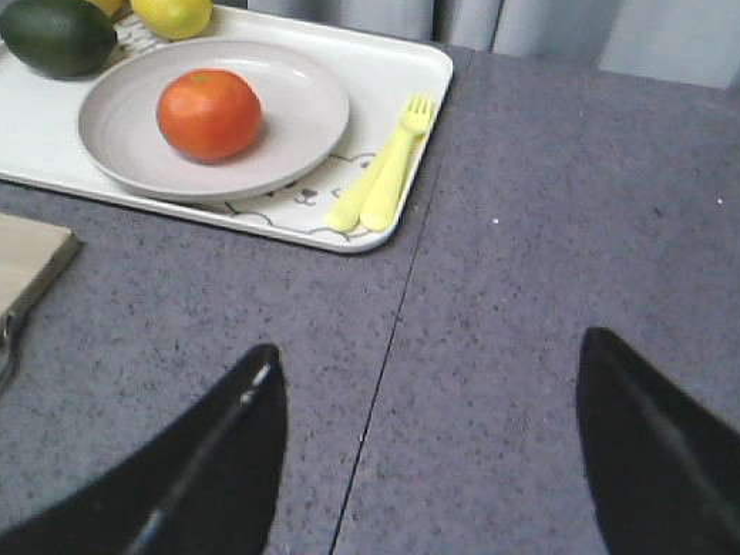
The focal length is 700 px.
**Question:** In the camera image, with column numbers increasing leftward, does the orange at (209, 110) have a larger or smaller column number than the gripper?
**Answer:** larger

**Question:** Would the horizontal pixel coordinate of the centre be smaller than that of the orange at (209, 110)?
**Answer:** no

